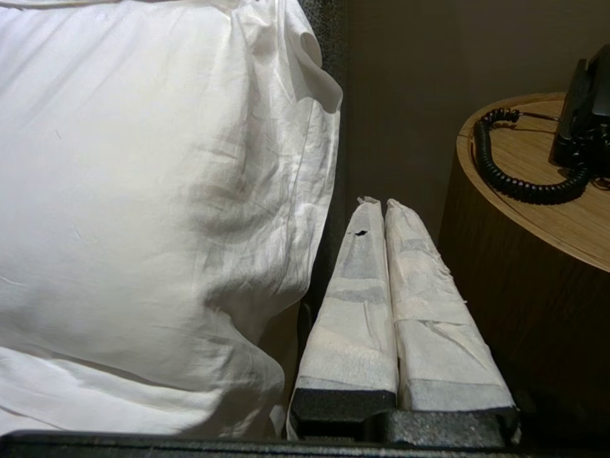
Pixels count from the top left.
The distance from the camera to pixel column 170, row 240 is 26.7 centimetres.
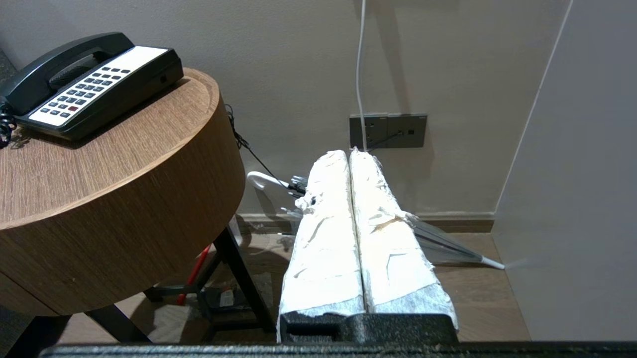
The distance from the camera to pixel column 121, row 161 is 37.0 centimetres.
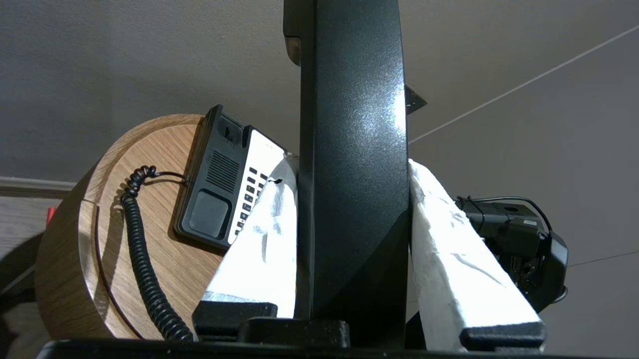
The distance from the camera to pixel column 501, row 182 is 94.3 centimetres.
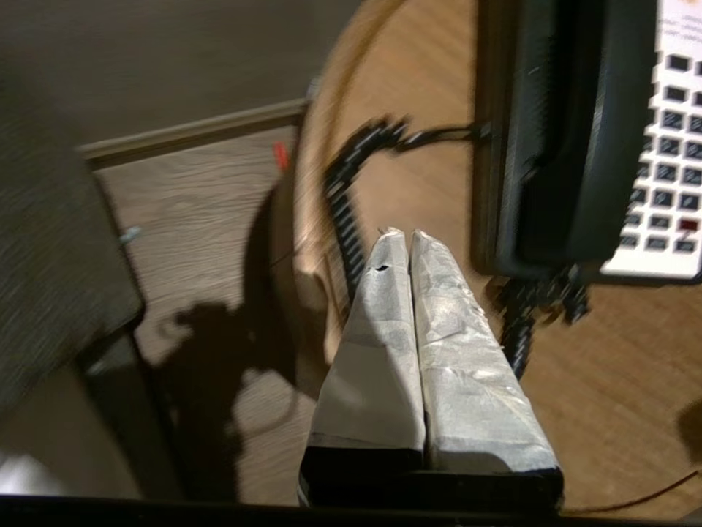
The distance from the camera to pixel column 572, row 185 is 22.5 centimetres.
